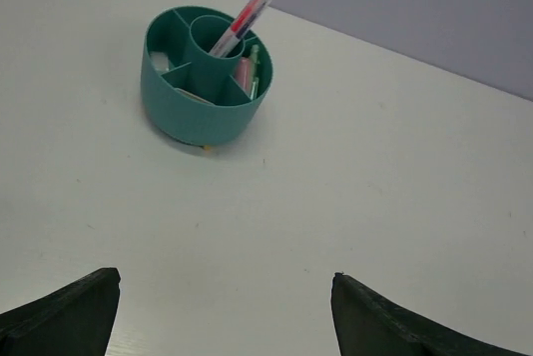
Euclidean distance to the round teal organizer seen at column 186, row 31 from fingertips: 37.6 cm
